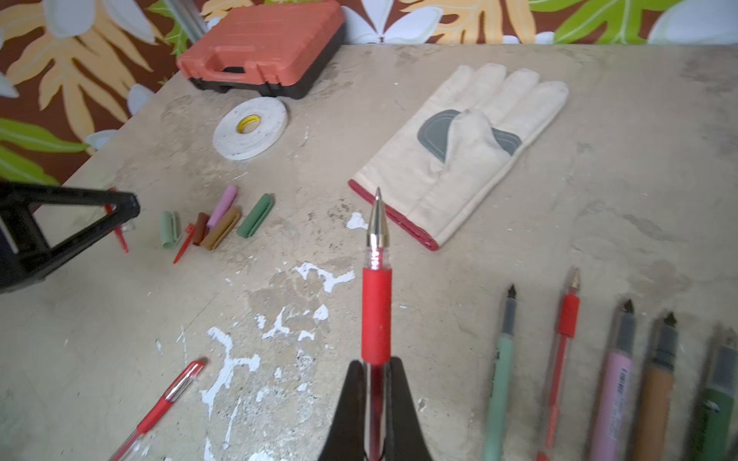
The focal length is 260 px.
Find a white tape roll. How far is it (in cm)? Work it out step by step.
Position in the image: (236, 145)
Opposite edges: (219, 153), (282, 102)
Span in pixels = sqrt((282 - 219)^2 + (153 - 102)^2) = 81 px
True span ≈ 12.0 cm
Distance = focal length * true span / span in pixels = 260 * 12.0 / 81 = 38.5 cm
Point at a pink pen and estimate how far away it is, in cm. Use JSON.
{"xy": [605, 433], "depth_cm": 16.1}
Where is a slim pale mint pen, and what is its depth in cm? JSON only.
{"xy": [506, 344], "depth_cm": 19.5}
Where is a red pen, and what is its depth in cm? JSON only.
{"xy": [185, 378], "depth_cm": 23.8}
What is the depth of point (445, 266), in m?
0.241
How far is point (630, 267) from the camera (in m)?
0.209
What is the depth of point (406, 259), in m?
0.253
